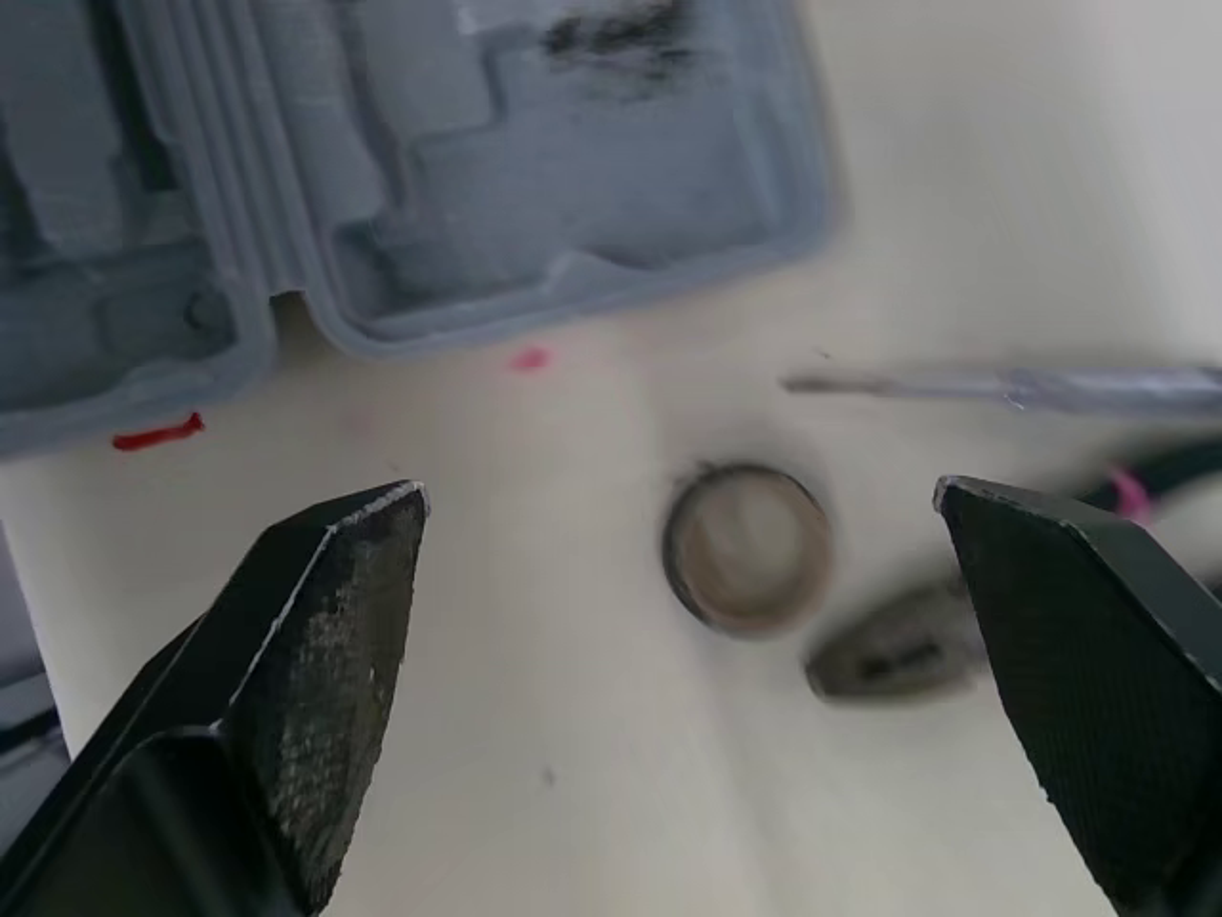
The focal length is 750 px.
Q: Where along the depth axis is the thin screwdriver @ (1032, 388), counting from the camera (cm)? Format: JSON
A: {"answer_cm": 18.9}
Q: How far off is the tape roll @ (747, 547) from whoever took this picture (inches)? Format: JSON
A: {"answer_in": 7.0}
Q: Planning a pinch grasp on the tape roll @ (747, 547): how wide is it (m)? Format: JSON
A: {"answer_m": 0.042}
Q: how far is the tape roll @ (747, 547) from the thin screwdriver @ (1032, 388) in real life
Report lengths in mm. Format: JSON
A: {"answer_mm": 84}
